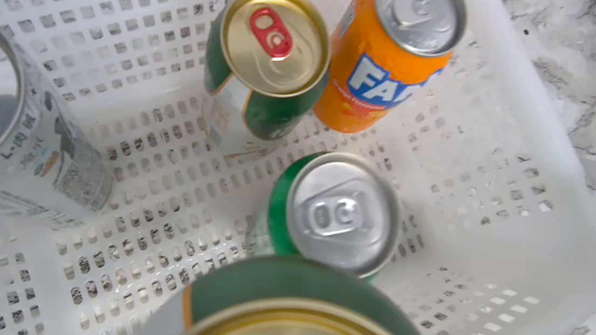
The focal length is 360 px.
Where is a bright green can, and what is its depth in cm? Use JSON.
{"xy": [265, 74], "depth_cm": 16.6}
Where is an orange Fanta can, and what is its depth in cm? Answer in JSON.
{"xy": [402, 25], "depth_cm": 18.5}
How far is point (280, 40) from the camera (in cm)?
17.0
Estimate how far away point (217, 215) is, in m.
0.26
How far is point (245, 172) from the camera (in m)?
0.27
